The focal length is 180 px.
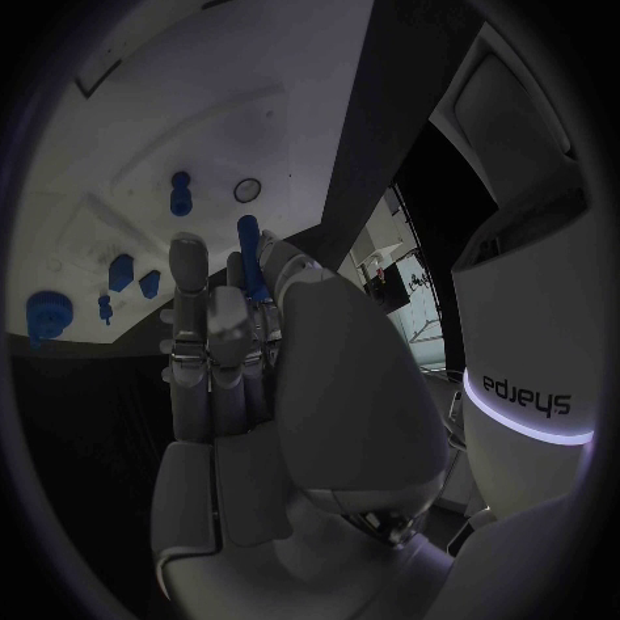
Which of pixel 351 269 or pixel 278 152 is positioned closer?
pixel 278 152

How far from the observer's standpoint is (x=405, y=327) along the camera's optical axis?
380.3 cm

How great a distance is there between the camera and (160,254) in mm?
125

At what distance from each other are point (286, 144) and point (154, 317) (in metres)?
0.272

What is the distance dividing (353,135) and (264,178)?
0.268 ft

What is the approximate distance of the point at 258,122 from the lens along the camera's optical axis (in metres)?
0.079

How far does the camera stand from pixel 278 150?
0.104 meters

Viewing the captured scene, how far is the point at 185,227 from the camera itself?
0.392 feet

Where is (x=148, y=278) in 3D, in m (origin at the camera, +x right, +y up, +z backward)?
(-0.155, 0.025, -0.125)

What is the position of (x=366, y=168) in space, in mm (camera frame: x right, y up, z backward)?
(64, 127, -169)

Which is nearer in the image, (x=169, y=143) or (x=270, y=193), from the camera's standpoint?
(x=169, y=143)

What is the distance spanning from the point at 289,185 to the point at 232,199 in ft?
0.168

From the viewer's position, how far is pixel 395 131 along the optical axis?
0.129 m

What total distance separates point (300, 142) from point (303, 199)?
66 millimetres

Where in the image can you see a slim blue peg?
(249, 241)

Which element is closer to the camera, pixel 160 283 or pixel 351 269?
pixel 160 283

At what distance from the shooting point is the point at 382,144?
0.142 meters

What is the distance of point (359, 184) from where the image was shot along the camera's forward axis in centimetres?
19.2
